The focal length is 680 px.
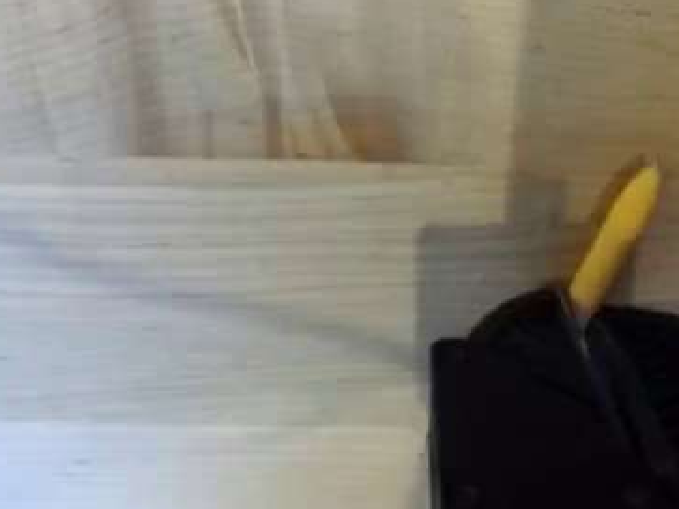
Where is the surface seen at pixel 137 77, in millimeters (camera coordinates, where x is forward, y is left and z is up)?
(184, 51, 45)

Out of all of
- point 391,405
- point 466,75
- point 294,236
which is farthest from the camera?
point 391,405

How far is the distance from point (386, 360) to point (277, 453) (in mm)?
53

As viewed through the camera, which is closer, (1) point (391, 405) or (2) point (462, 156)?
(2) point (462, 156)

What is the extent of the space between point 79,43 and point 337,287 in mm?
93

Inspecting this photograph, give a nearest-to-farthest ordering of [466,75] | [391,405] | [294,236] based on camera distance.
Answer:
[466,75]
[294,236]
[391,405]

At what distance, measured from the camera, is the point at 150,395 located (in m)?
0.23

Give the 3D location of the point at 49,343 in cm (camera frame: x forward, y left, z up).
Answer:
(22.1, 8.8, -2.8)

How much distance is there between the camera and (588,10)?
6.53 inches

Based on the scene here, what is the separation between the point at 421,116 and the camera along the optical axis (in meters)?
0.18

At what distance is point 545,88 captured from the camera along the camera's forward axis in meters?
0.17

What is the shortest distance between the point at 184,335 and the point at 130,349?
0.71 inches

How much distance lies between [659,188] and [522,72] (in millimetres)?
52

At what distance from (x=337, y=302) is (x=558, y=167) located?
76mm

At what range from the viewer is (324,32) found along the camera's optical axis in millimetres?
175

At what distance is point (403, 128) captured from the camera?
0.18 metres

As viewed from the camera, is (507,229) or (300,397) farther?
(300,397)

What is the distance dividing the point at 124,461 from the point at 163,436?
0.02 m

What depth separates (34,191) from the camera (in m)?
0.20

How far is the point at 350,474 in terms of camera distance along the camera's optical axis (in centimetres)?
23.5

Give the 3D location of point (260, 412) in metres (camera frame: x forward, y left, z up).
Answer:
(0.227, 0.025, -0.052)

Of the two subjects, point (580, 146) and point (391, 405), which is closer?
point (580, 146)

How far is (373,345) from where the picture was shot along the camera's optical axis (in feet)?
0.70
